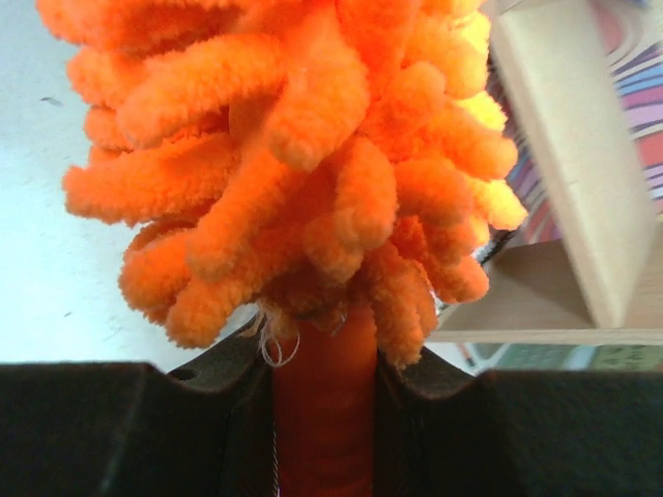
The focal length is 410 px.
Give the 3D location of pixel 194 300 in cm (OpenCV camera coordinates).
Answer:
(-2.3, 0.8, 6.8)

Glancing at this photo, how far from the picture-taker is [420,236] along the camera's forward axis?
0.08 meters

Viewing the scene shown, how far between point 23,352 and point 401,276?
0.941ft

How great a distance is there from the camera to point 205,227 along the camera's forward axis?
0.222 ft

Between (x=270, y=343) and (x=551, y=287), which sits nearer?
(x=270, y=343)

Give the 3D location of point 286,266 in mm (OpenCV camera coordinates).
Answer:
(-8, 2, 73)

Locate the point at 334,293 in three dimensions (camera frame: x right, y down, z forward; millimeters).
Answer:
(1, 8, 78)

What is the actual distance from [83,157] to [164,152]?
28.2cm

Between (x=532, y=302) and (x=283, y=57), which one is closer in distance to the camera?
(x=283, y=57)

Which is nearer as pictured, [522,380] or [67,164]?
[522,380]

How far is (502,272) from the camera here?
1.165 feet

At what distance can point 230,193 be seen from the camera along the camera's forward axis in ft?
0.23

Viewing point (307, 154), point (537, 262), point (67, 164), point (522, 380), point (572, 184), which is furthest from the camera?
point (537, 262)

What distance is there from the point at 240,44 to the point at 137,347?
0.29 metres

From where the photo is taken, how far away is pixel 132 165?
0.07 meters

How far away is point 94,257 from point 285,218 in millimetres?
276

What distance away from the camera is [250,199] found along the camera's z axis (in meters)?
0.07

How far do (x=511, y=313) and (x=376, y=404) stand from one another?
0.785 ft

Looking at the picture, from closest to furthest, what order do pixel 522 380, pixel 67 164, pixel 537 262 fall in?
1. pixel 522 380
2. pixel 67 164
3. pixel 537 262

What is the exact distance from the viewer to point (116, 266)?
30.3cm

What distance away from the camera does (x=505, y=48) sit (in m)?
0.20

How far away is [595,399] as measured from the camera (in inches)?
1.37

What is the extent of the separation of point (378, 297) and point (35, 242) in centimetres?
28.7
